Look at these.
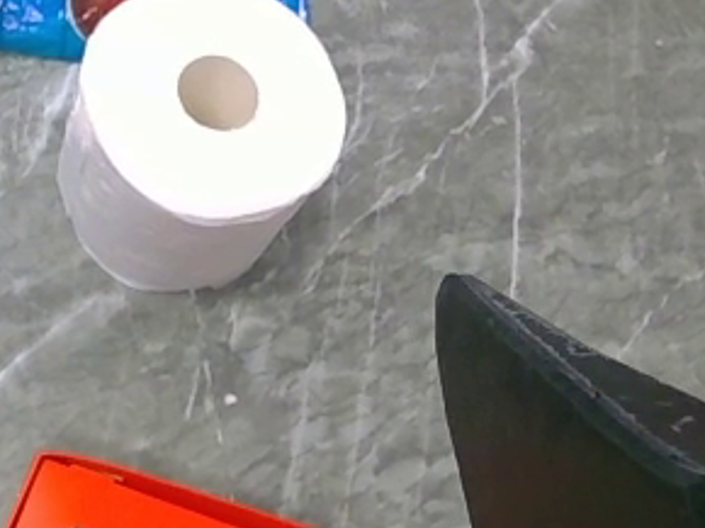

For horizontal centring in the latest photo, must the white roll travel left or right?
Right.
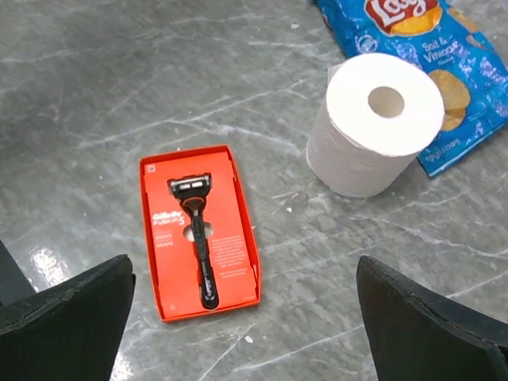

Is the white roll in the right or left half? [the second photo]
Right.
